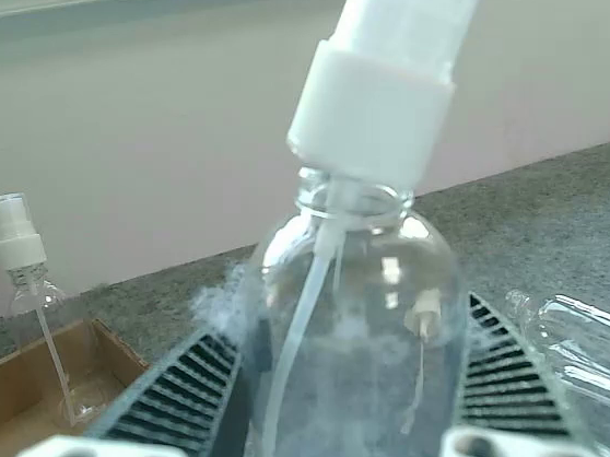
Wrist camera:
The camera sees the surface at (x=119, y=378) at a depth of 12.7 inches.
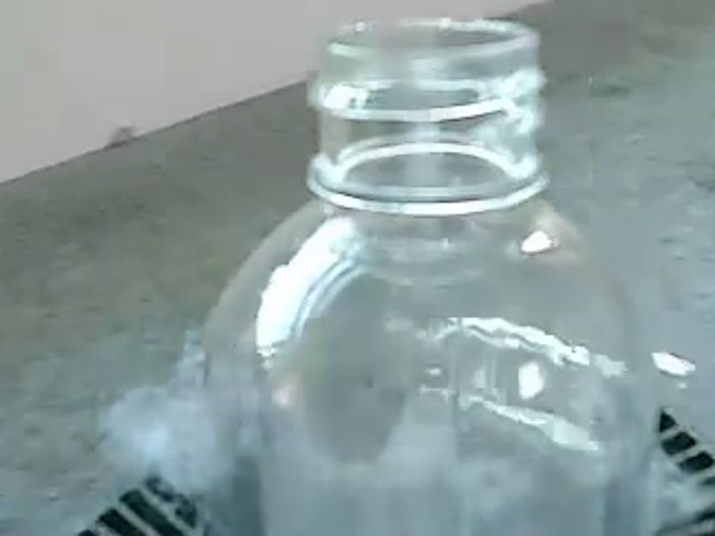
The camera sees the surface at (x=574, y=444) at a depth of 4.1 inches.
